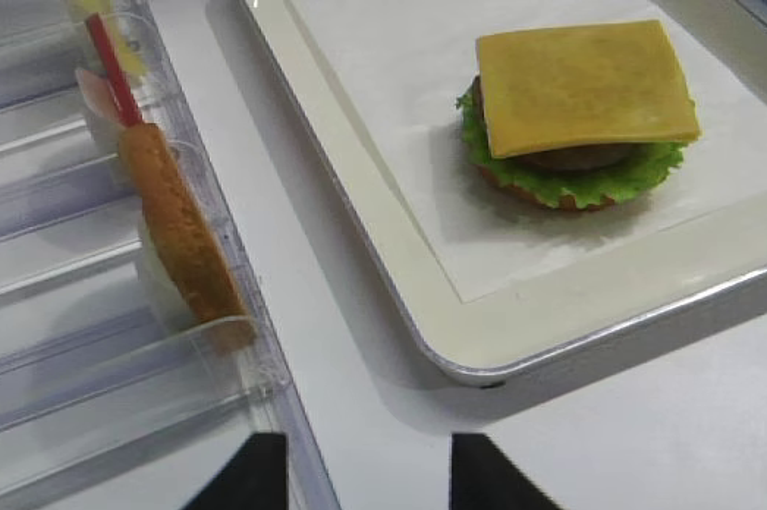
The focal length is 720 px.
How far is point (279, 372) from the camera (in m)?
0.323
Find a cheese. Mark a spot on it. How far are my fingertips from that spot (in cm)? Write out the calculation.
Where the fingertips would meet: pixel (373, 483), depth ≈ 12.1 cm
Cheese: pixel (591, 84), depth ≈ 33.9 cm
Ahead = object depth - fingertip depth = 33.9 - 12.1 = 21.8 cm
Right of the fingertips ≈ 10.4 cm
Down from the fingertips ≈ -13.8 cm
Total distance = √(ahead² + right² + down²) = √(21.8² + 10.4² + (-13.8)²) = 27.8 cm
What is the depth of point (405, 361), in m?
0.323
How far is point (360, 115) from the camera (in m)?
0.411
